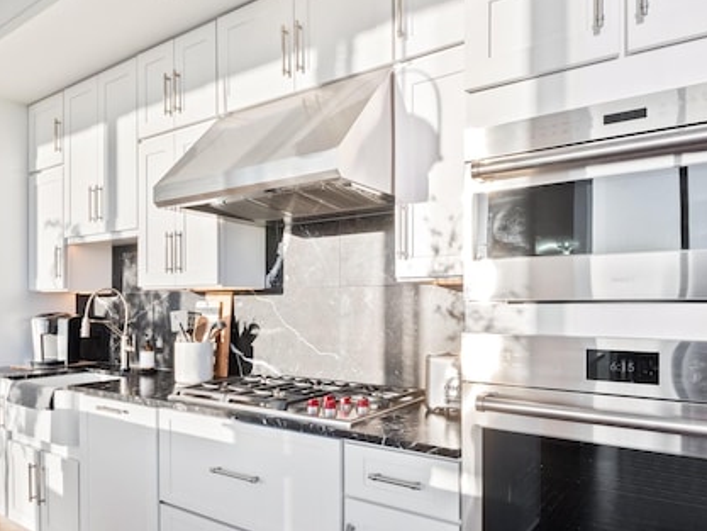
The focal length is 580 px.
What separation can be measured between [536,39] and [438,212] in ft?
2.12

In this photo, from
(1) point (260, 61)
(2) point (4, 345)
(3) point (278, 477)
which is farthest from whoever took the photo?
(2) point (4, 345)

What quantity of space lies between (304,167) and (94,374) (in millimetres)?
2091

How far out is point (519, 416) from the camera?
1.40 metres

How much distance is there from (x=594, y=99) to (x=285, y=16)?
1440 millimetres

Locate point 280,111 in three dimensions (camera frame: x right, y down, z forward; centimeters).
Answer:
(-28, -59, 230)

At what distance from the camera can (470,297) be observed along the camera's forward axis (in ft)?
4.98

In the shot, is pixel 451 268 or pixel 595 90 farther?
pixel 451 268

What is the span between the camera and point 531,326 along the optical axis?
55.8 inches

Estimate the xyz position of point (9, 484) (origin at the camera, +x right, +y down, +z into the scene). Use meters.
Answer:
(-1.83, 1.16, 3.08)

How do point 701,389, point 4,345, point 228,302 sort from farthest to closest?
point 4,345 → point 228,302 → point 701,389

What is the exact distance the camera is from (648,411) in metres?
1.24

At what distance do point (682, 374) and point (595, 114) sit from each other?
61cm

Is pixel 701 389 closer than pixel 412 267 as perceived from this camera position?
Yes

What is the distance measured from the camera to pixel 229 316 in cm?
296

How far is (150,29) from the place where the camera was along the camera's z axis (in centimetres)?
277

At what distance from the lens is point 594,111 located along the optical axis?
1.36 meters

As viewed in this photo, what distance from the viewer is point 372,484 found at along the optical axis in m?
1.66

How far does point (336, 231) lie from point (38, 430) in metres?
1.76

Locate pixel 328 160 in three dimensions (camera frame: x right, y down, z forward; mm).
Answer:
(-79, -329, 1865)

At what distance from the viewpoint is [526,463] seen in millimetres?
1412

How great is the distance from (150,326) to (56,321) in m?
0.63

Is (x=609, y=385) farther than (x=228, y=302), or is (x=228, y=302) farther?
(x=228, y=302)
